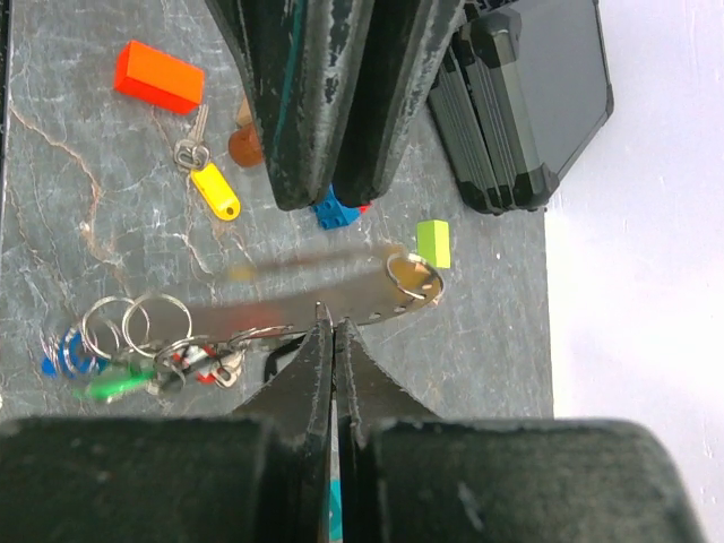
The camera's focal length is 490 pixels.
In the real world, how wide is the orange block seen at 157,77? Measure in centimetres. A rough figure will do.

3cm

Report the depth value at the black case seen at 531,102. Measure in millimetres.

510mm

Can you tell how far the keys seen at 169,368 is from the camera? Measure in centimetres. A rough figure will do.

32cm

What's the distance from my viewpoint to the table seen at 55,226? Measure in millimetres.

289mm

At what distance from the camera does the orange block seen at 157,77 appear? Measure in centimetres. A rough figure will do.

31cm

